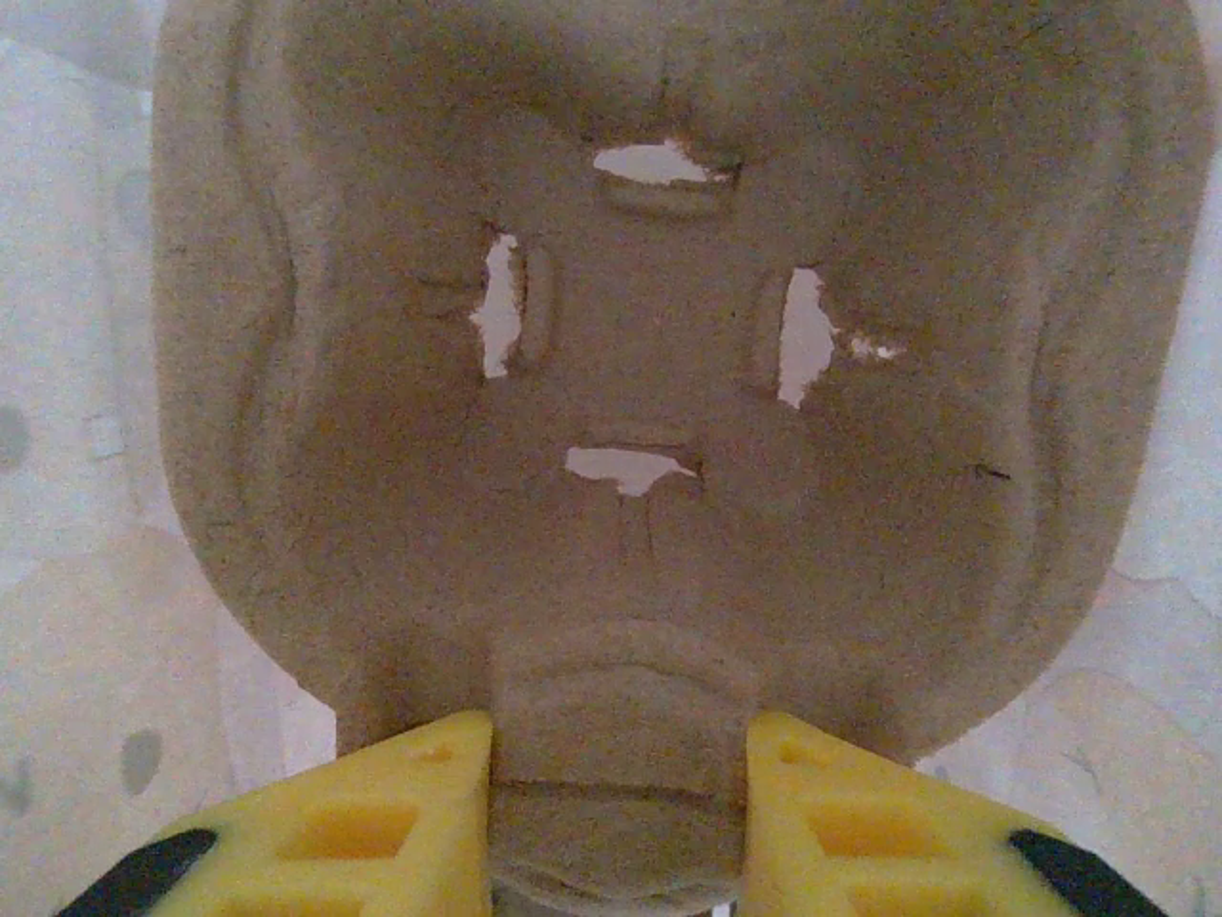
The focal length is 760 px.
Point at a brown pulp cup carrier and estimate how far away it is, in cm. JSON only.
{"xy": [650, 346], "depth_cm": 11.3}
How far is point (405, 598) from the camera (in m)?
0.09
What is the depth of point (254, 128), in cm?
7.4
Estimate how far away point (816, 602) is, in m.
0.10
